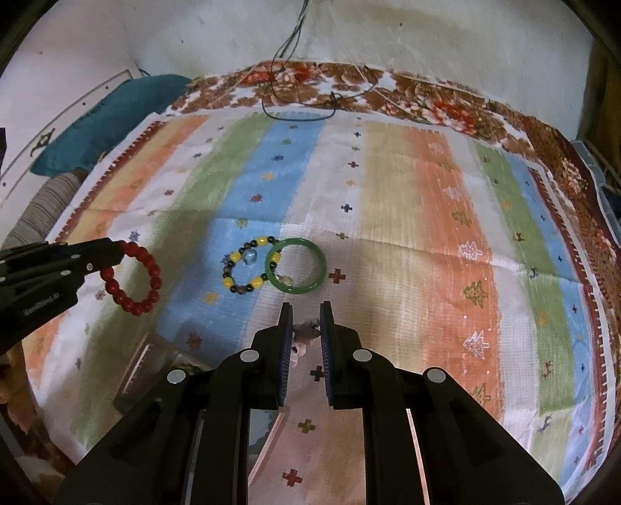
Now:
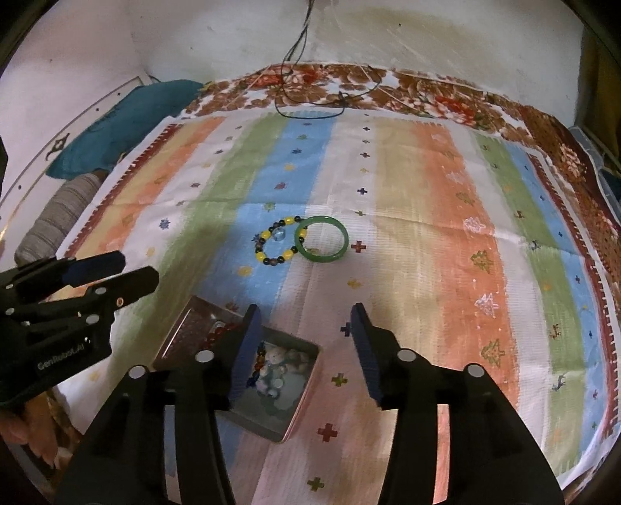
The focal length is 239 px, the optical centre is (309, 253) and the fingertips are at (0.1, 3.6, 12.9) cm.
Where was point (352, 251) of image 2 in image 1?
[329, 282]
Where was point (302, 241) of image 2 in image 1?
[274, 267]
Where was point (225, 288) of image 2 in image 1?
[189, 316]
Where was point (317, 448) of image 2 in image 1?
[282, 491]
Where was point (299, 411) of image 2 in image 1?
[263, 454]
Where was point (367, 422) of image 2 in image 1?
[333, 471]
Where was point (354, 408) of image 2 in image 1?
[320, 457]
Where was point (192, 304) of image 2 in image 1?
[150, 339]
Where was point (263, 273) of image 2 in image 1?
[229, 303]
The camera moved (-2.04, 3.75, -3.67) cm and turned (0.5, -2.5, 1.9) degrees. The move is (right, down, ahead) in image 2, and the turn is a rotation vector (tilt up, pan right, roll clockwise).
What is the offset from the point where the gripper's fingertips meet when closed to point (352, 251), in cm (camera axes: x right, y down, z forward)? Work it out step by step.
Match in image 1: (329, 282)
Lens distortion: small
With the camera's turn undone = (329, 282) rotated by (-0.5, 2.5, -1.9) degrees = (341, 283)
Shift in y = 283 − 251 = 32 px
Pixels from centre = 283 − 253 = 30 px
Depth = (focal length × move down − pixels from centre × move ahead) / shift = (239 × 3.75 − 30 × (-3.67)) / 32 = (896.25 − (-110.1)) / 32 = 1006.35 / 32 = 31.4 cm
Right of the camera = (x − centre x) × depth / focal length = (352 − 309) × 31.4 / 239 = 5.6 cm
Down from the camera = (y − centre y) × depth / focal length = (251 − 253) × 31.4 / 239 = -0.3 cm
Offset = (right, down, depth) − fingertips = (5.6, -0.3, 31.4) − (0.1, 3.6, 12.9) = (5.5, -3.9, 18.5) cm
Between the fingers? no
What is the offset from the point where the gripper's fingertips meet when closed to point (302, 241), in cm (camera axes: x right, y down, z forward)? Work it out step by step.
Match in image 1: (274, 267)
Lens distortion: small
With the camera's turn undone = (274, 267) rotated by (-0.5, 2.5, -1.9) degrees = (285, 270)
Shift in y = 270 − 241 = 29 px
Pixels from centre = 270 − 253 = 17 px
Depth = (focal length × move down − pixels from centre × move ahead) / shift = (239 × 3.75 − 17 × (-3.67)) / 29 = (896.25 − (-62.39)) / 29 = 958.64 / 29 = 33.1 cm
Right of the camera = (x − centre x) × depth / focal length = (302 − 309) × 33.1 / 239 = -1.0 cm
Down from the camera = (y − centre y) × depth / focal length = (241 − 253) × 33.1 / 239 = -1.7 cm
Offset = (right, down, depth) − fingertips = (-1.0, -1.7, 33.1) − (0.1, 3.6, 12.9) = (-1.1, -5.3, 20.2) cm
Between the fingers? no
